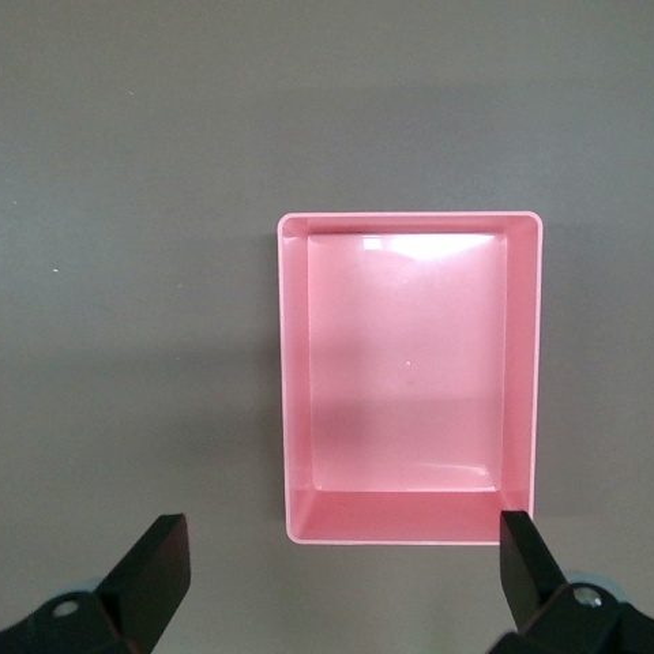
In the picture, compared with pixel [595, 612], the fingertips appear higher.
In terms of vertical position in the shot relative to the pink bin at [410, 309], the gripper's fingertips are further down.
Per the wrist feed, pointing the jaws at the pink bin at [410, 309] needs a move up.
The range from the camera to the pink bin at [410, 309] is 582 mm.
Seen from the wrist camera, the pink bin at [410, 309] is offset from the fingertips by 50 mm right.
